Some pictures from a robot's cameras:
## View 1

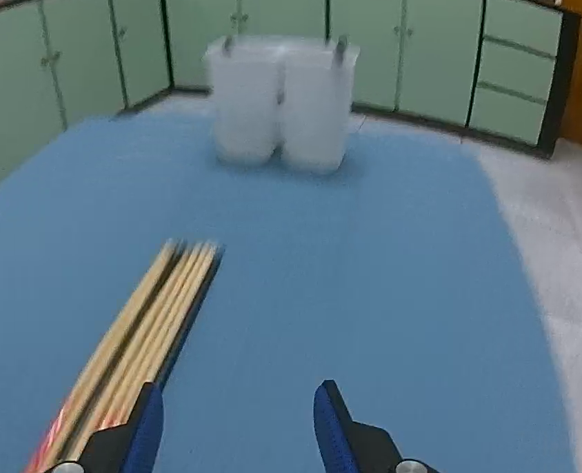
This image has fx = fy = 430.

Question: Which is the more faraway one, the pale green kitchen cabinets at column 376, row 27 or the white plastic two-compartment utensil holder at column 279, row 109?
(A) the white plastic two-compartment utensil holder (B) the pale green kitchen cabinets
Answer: B

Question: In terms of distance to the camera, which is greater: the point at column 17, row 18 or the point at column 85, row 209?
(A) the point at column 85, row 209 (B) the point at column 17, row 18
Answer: B

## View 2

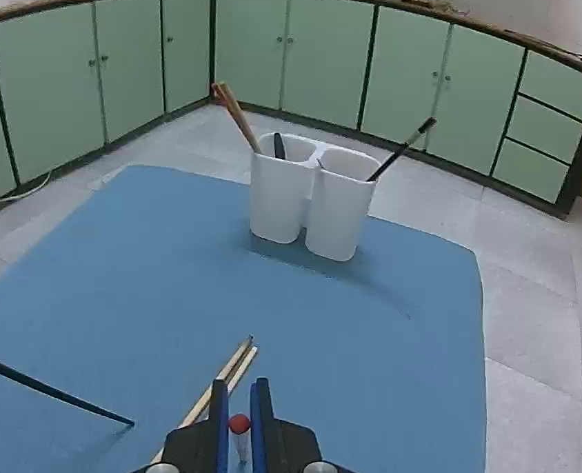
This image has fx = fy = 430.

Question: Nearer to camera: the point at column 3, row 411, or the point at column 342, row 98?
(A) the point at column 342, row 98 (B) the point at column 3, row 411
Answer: B

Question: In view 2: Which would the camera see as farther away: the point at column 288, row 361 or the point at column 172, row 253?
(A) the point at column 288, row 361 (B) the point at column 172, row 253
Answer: B

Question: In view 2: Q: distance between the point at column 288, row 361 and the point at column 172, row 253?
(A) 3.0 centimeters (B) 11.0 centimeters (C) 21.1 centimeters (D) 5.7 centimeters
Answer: C

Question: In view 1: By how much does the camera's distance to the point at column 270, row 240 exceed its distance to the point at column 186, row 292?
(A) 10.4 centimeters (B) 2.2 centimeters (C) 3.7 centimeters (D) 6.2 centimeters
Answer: D

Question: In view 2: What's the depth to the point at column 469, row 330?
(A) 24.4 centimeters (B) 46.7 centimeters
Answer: B

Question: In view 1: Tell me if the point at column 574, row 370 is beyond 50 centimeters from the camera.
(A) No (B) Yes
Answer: B

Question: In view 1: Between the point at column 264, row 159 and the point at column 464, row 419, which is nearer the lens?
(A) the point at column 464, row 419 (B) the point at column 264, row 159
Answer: A

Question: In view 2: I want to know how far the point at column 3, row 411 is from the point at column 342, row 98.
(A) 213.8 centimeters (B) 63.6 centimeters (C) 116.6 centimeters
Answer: A

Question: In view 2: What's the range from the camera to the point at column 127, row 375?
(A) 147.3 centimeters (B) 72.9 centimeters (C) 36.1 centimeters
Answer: C

